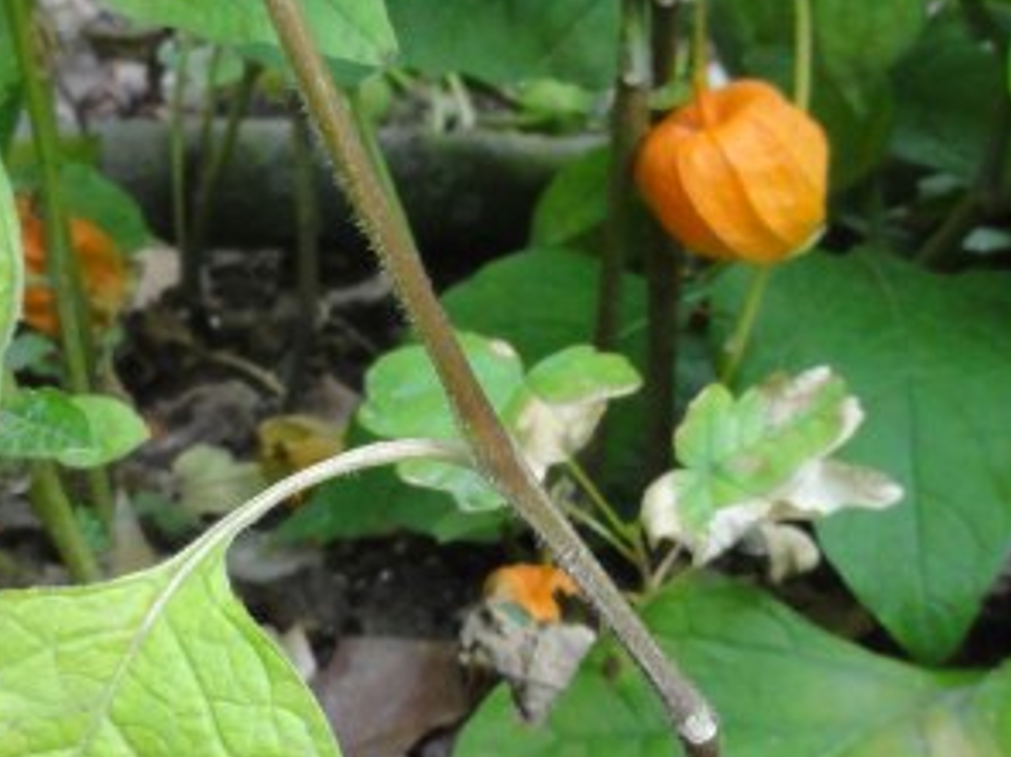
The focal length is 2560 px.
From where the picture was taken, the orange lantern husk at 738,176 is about eighteen inches away.
